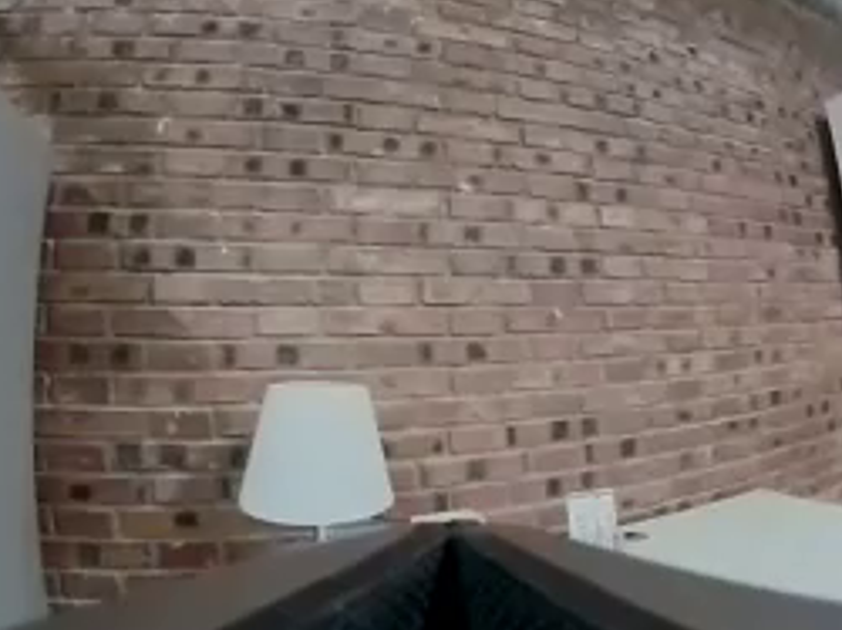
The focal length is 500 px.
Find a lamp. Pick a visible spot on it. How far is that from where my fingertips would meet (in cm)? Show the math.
Where the fingertips would meet: pixel (471, 513), depth ≈ 11.0 cm
Lamp: pixel (314, 473), depth ≈ 58.0 cm
Ahead = object depth - fingertip depth = 58.0 - 11.0 = 47.0 cm
Right of the fingertips ≈ -15.4 cm
Down from the fingertips ≈ 18.0 cm
Straight-line distance = √(ahead² + right² + down²) = √(47.0² + (-15.4)² + 18.0²) = 52.6 cm
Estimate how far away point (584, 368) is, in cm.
100.7
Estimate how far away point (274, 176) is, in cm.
86.7
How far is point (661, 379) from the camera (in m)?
1.065
